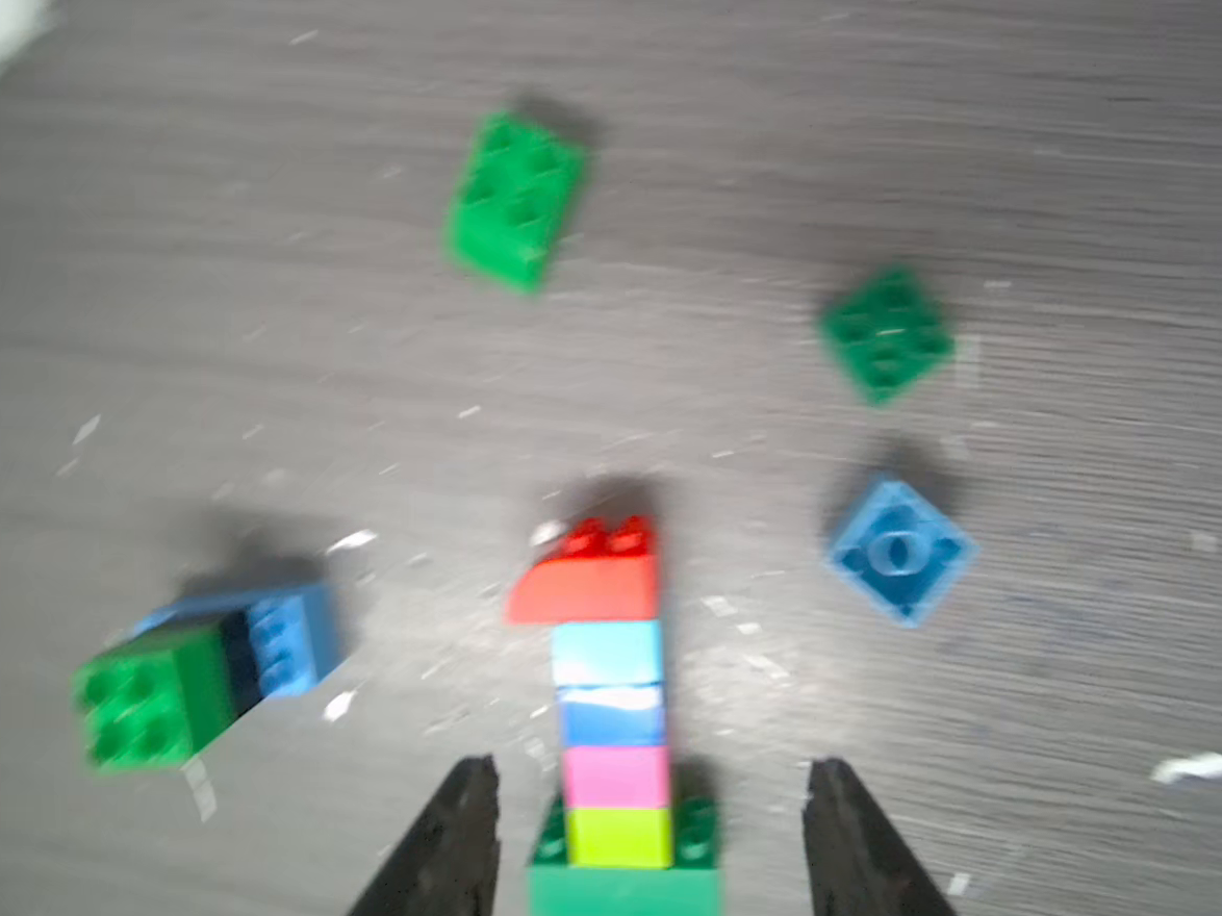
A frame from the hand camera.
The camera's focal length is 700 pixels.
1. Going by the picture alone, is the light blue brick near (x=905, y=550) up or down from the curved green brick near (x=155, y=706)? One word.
up
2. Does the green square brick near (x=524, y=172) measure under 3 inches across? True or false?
true
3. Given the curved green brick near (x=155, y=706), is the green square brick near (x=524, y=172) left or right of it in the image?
right
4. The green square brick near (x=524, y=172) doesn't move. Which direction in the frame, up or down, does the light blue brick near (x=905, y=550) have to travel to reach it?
up
